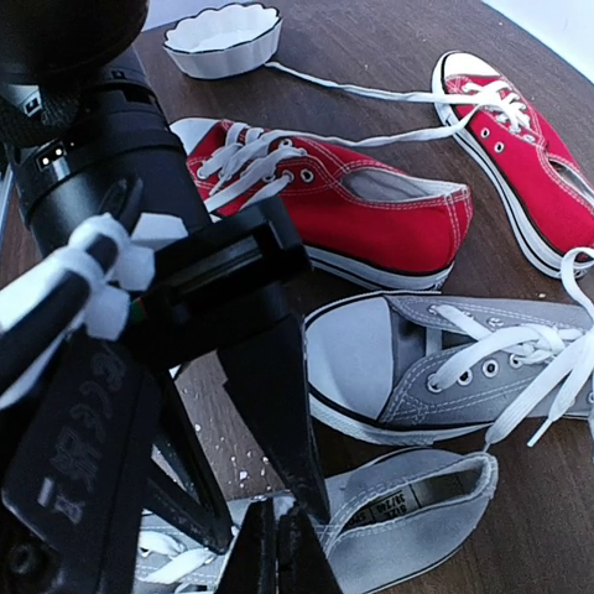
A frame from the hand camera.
Ranked by vertical place in the image, with rank 1 nearest the top edge, which of the red shoe near x=381, y=228 or the grey shoe near x=406, y=507 has the lower-numbered rank?

the red shoe

Assuming identical actual sizes, which would cover fewer pixels: the grey shoe near x=406, y=507 or the red shoe near x=381, y=228?

the red shoe

To spot the grey shoe near x=406, y=507 near the beginning of an edge-to-edge sweep of the photo, should the sweep begin at the right or left edge?

right

Should someone behind the camera, looking the same way, grab the grey shoe near x=406, y=507 with their left or right hand if they want to reach across their body?

left

